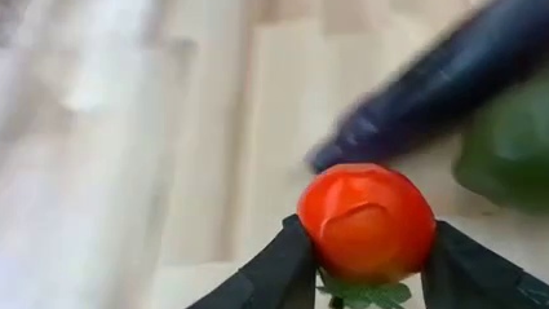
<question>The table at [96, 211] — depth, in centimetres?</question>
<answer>24.3 cm</answer>
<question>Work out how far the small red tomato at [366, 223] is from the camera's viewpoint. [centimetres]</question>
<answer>8.7 cm</answer>
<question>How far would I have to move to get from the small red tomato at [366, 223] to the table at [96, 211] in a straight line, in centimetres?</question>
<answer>19.5 cm</answer>
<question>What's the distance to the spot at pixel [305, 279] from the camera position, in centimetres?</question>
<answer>8.3 cm</answer>
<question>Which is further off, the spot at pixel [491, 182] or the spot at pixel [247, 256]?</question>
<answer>The spot at pixel [247, 256]</answer>
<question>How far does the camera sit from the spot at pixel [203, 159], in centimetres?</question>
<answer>23.8 cm</answer>
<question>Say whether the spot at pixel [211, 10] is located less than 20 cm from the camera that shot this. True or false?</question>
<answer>False</answer>
